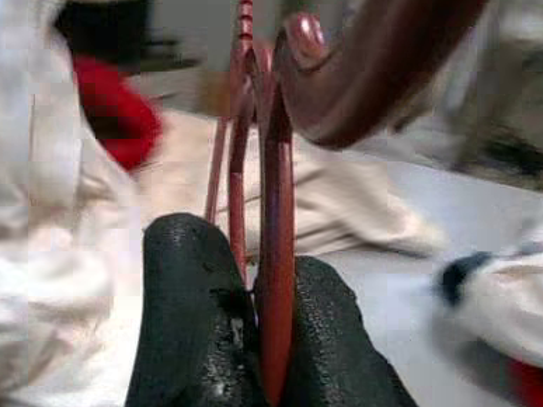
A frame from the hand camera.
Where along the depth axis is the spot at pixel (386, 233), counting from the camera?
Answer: 55.0 cm.
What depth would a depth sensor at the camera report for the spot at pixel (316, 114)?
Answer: 6.3 cm.
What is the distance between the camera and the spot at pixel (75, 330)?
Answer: 30.3 cm.
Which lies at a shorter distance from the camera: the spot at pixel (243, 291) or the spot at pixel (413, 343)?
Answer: The spot at pixel (243, 291).
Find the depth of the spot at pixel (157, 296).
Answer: 7.1 cm.
